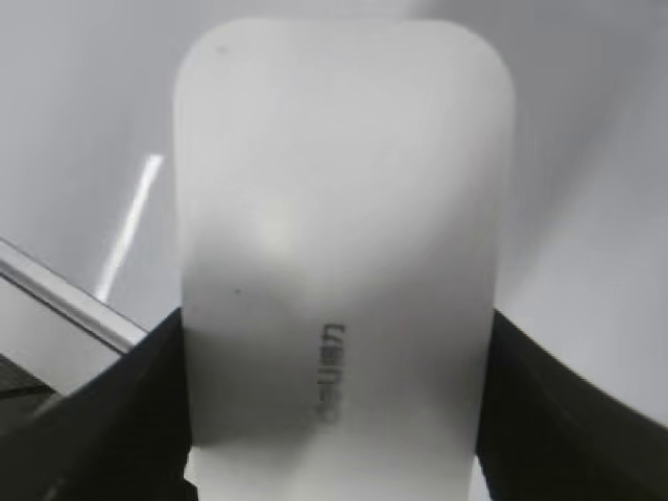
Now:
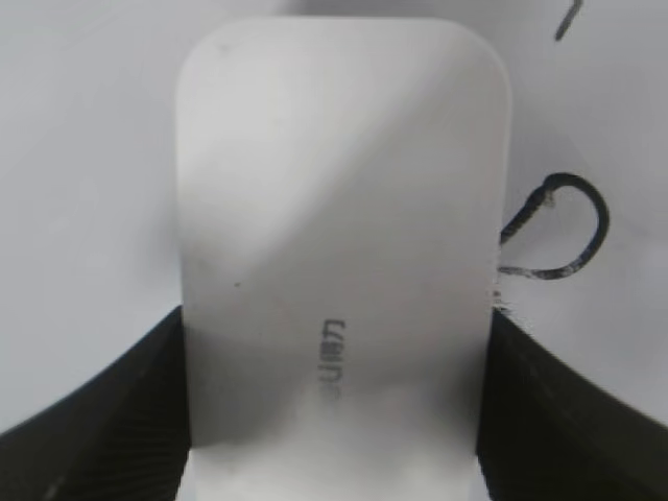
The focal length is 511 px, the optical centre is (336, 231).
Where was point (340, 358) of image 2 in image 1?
moved
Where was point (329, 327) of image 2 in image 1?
moved
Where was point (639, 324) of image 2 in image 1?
out of view
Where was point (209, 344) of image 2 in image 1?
moved
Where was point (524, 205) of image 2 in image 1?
out of view
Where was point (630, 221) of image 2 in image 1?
out of view
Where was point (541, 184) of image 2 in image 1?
out of view
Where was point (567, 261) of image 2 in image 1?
out of view
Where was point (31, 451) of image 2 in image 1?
on the gripper
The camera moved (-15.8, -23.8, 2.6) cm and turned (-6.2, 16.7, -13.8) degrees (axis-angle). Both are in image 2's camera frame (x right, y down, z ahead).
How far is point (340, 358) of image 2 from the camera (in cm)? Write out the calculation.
Match in image 1: it moved, so can't triangulate
Depth: about 10.3 cm
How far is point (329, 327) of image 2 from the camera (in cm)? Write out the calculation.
Match in image 1: it moved, so can't triangulate
Depth: about 10.2 cm
